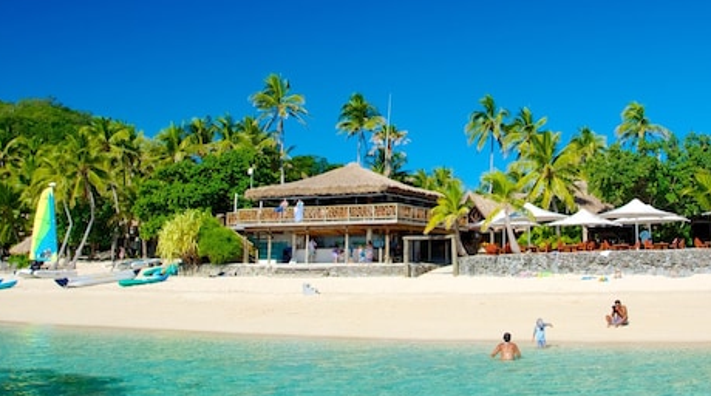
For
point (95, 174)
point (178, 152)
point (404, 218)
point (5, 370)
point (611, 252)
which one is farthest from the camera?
point (178, 152)

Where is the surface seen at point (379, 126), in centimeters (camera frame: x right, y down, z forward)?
(185, -513, 5571)

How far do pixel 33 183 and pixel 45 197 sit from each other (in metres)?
16.6

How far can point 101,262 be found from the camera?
1828 inches

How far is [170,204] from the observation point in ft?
136

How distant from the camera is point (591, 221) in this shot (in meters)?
31.2

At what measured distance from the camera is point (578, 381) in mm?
12423

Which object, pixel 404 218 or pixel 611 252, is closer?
pixel 611 252

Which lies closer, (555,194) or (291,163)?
(555,194)

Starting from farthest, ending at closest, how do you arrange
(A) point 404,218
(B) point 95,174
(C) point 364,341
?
(B) point 95,174
(A) point 404,218
(C) point 364,341

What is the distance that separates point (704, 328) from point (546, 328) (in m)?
3.73

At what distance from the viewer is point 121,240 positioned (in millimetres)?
49859

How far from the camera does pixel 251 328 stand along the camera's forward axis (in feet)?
67.9

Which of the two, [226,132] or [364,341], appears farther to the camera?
[226,132]

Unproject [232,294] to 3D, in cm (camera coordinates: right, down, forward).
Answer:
(-418, 336, 2772)

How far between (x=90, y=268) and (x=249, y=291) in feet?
55.9

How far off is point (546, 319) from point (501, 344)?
16.1 ft

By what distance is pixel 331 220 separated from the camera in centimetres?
3531

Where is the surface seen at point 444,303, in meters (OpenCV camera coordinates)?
(2.68, 3.14, 22.92)

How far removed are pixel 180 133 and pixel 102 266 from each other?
1534 cm

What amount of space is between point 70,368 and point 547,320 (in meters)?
10.7

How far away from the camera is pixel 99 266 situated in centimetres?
4294

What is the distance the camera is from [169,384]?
522 inches
